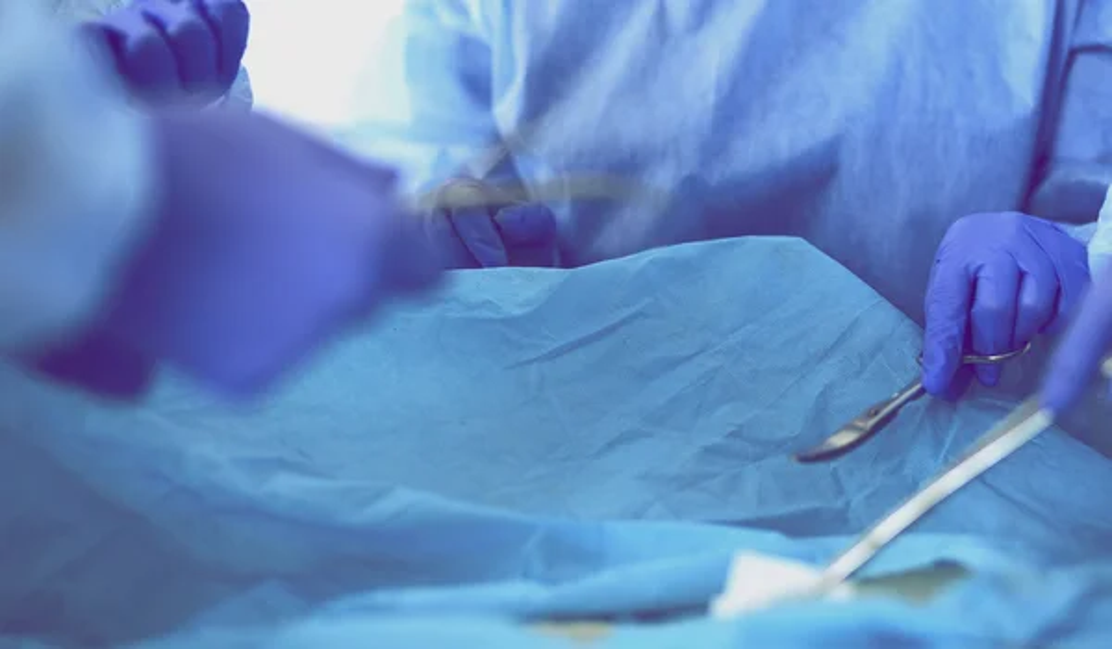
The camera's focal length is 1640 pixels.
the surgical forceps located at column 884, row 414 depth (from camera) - 35.1 in
